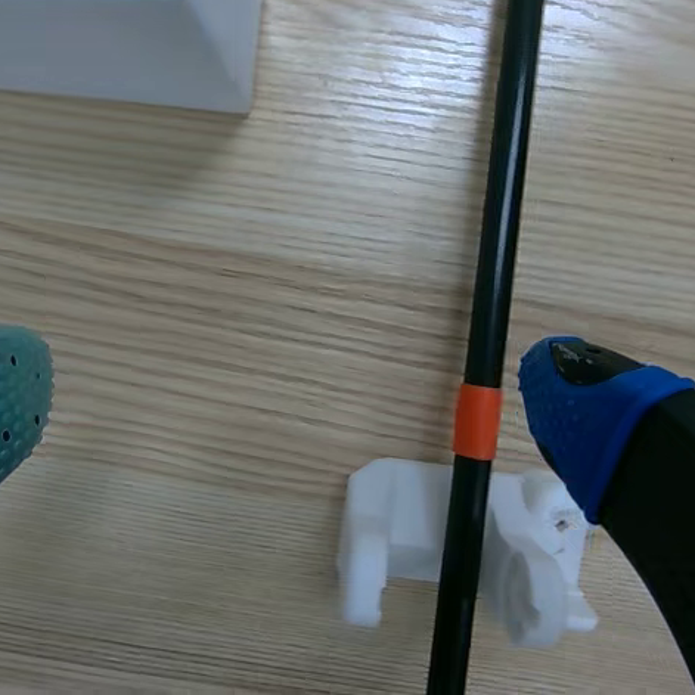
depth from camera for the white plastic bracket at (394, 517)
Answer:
18.0cm
